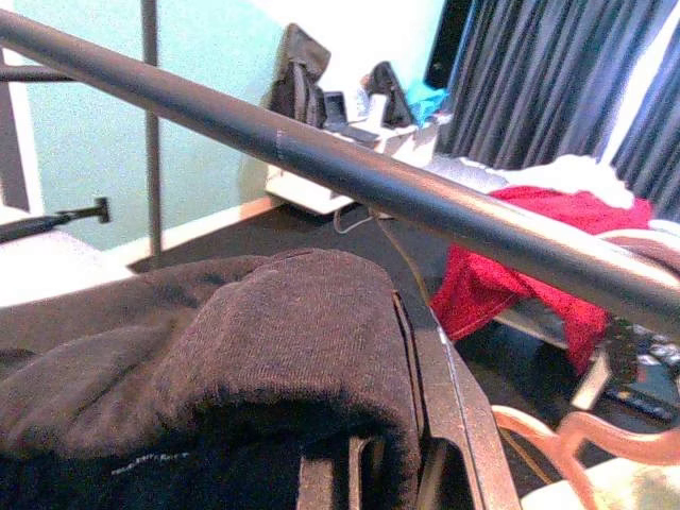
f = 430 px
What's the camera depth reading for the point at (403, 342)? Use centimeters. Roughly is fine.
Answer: 8 cm
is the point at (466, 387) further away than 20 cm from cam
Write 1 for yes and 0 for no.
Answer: 0
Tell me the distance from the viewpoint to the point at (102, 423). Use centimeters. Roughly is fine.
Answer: 10 cm
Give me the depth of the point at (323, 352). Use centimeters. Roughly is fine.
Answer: 7 cm
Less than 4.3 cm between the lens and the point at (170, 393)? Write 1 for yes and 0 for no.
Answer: 0
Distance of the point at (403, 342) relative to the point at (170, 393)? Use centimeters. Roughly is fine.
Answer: 4 cm
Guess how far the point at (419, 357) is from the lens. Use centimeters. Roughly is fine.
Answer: 7 cm
